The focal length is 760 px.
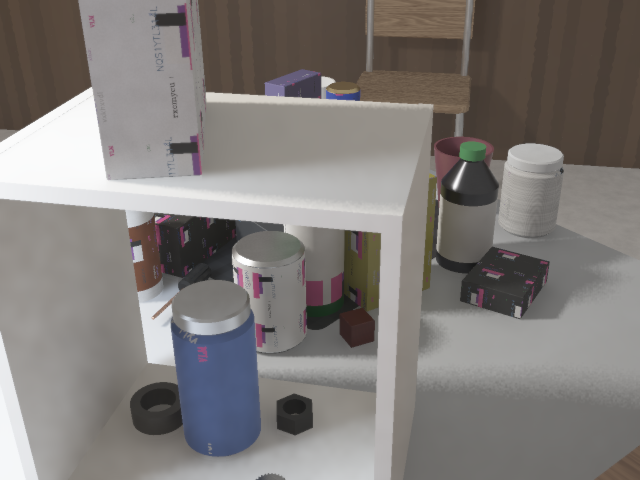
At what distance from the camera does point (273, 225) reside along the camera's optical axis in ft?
3.003

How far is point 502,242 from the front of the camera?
998mm

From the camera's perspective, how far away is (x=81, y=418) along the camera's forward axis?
0.636 m

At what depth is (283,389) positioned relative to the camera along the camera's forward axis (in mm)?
721

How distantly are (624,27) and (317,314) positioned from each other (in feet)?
8.923

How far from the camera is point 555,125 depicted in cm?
331.5

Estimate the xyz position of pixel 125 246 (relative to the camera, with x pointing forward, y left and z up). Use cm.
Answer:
(68.7, 17.7, -0.6)

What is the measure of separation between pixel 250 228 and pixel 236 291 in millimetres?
331

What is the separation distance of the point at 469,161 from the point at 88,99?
457 millimetres

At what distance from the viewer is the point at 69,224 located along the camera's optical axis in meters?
0.588

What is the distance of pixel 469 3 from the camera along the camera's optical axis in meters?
2.877

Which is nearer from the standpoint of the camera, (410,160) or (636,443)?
(410,160)

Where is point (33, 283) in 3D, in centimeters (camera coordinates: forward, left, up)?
(54.7, 20.7, -3.1)

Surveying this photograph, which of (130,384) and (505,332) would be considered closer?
(130,384)

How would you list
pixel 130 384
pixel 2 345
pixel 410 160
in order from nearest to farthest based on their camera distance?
1. pixel 410 160
2. pixel 2 345
3. pixel 130 384

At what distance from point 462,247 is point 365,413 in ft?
0.973

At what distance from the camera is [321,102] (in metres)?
0.583
